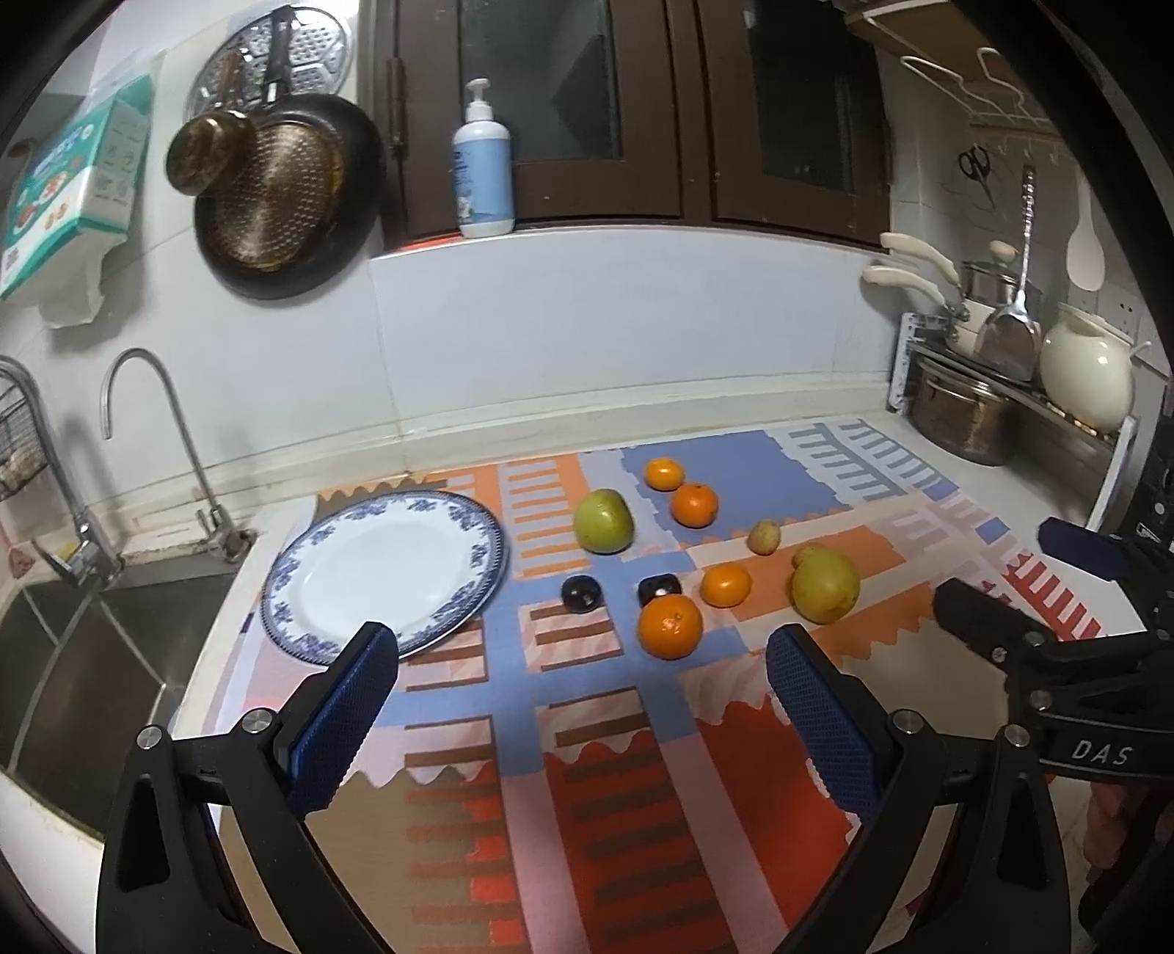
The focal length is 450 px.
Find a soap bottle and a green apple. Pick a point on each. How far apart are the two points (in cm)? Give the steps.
Soap bottle: pixel (483, 169), depth: about 35.8 cm
Green apple: pixel (603, 519), depth: about 33.5 cm
Offset in the image plane: about 36.5 cm
Depth offset = 35.8 - 33.5 = 2.3 cm
Total distance = sqrt(offset in the image plane^2 + depth offset^2) = sqrt(36.5^2 + 2.3^2) = 36.6 cm
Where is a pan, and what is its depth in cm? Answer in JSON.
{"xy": [279, 213], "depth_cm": 28.8}
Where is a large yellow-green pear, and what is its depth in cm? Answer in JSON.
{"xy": [825, 585], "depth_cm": 25.8}
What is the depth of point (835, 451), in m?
0.486
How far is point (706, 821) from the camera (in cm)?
17.3
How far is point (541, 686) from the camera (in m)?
0.254
